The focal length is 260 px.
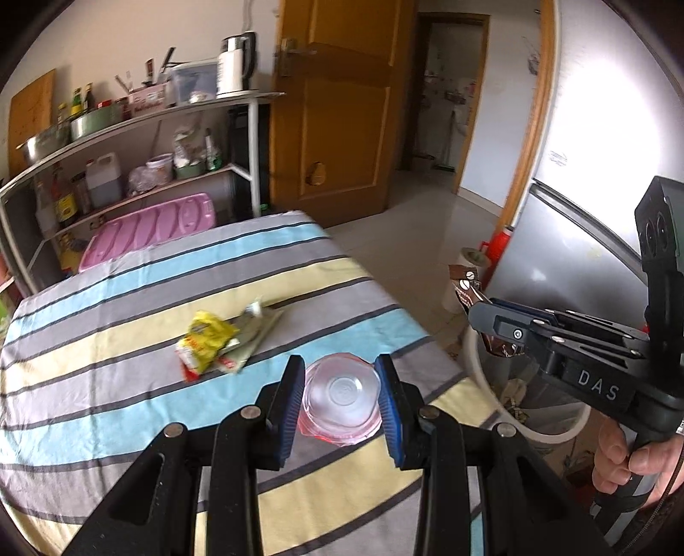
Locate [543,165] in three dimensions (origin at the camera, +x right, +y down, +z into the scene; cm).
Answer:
(49.4, -30.9, 43.3)

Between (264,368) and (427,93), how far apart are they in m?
3.398

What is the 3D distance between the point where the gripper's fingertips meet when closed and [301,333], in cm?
11.3

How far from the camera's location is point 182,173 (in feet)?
2.953

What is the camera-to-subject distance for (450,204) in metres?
2.023

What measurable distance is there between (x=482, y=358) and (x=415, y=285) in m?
0.755

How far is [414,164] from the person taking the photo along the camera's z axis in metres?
2.711

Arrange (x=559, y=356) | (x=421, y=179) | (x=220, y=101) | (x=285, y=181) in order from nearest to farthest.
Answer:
(x=559, y=356) < (x=220, y=101) < (x=285, y=181) < (x=421, y=179)

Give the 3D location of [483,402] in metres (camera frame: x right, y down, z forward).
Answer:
(0.129, 0.097, 0.194)

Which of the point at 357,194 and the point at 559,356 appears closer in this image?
the point at 559,356

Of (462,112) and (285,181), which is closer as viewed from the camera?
(285,181)

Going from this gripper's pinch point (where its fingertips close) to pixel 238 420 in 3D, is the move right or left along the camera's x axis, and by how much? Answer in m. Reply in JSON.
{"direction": "left", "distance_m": 0.030}

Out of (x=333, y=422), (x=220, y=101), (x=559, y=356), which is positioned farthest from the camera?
(x=220, y=101)

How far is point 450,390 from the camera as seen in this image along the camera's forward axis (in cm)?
20.3

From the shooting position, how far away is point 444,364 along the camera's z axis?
0.224 m

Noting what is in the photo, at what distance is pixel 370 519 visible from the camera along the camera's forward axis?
124 mm

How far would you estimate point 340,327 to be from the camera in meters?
0.248

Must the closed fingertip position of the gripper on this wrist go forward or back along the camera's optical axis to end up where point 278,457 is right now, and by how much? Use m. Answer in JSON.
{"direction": "back", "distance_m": 0.068}

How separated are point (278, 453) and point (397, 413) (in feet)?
0.126

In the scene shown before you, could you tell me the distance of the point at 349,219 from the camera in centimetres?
148.2

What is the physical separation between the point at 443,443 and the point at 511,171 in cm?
249.7

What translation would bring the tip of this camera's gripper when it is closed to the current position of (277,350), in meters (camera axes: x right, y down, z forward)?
(-0.053, 0.015, 0.093)

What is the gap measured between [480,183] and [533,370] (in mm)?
2247

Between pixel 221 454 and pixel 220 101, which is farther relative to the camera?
pixel 220 101

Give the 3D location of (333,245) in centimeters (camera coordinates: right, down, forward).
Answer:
(-0.7, -6.6, 35.7)

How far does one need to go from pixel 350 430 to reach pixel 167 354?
187 mm

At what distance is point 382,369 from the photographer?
0.340 ft
